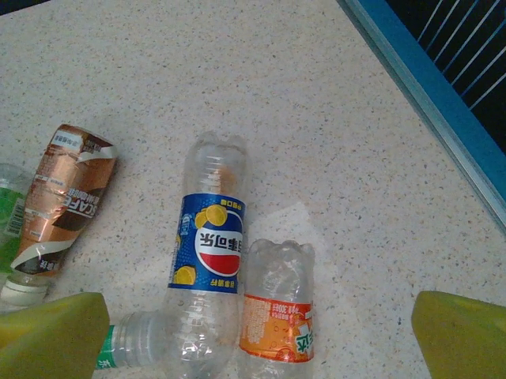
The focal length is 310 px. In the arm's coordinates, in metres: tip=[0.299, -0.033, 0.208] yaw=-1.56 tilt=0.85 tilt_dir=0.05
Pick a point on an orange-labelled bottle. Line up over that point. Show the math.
Orange-labelled bottle: at (277, 316)
Going straight down, the gripper lands at: (266, 314)
Error right in the image ≈ 0.008 m
Error up in the image ≈ -0.001 m
Image right, in the arm's axes = (cos(yaw), sin(yaw)) = (cos(-1.56), sin(-1.56)) = (0.011, -1.000)
Image up, in the arm's axes = (-sin(yaw), cos(yaw)) = (1.000, 0.011)
Move = error right × image right + error up × image up = 0.008 × (0.011, -1.000) + (-0.001) × (1.000, 0.011) = (-0.001, -0.008) m
Goal = tip + move = (0.299, -0.033) + (-0.001, -0.008) = (0.298, -0.041) m
Distance to move = √((-0.001)² + (-0.008)²) = 0.008 m
Lined up already (within 0.02 m)? 0.008 < 0.02, so yes
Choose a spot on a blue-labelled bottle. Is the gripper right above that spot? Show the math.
Blue-labelled bottle: at (209, 253)
Going straight down, the gripper lands at: (266, 314)
Error right in the image ≈ -0.043 m
Error up in the image ≈ 0.044 m
Image right, in the arm's axes = (cos(yaw), sin(yaw)) = (cos(-1.56), sin(-1.56)) = (0.011, -1.000)
Image up, in the arm's axes = (-sin(yaw), cos(yaw)) = (1.000, 0.011)
Move = error right × image right + error up × image up = -0.043 × (0.011, -1.000) + 0.044 × (1.000, 0.011) = (0.044, 0.043) m
Goal = tip + move = (0.299, -0.033) + (0.044, 0.043) = (0.343, 0.010) m
Distance to move = √(0.044² + 0.043²) = 0.062 m
Lined up (within 0.02 m)? 0.062 ≥ 0.02, so no
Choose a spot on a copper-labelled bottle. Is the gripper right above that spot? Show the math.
Copper-labelled bottle: at (67, 197)
Going straight down, the gripper lands at: (266, 314)
Error right in the image ≈ -0.175 m
Error up in the image ≈ 0.097 m
Image right, in the arm's axes = (cos(yaw), sin(yaw)) = (cos(-1.56), sin(-1.56)) = (0.011, -1.000)
Image up, in the arm's axes = (-sin(yaw), cos(yaw)) = (1.000, 0.011)
Move = error right × image right + error up × image up = -0.175 × (0.011, -1.000) + 0.097 × (1.000, 0.011) = (0.095, 0.176) m
Goal = tip + move = (0.299, -0.033) + (0.095, 0.176) = (0.394, 0.143) m
Distance to move = √(0.095² + 0.176²) = 0.200 m
Lined up (within 0.02 m)? 0.200 ≥ 0.02, so no
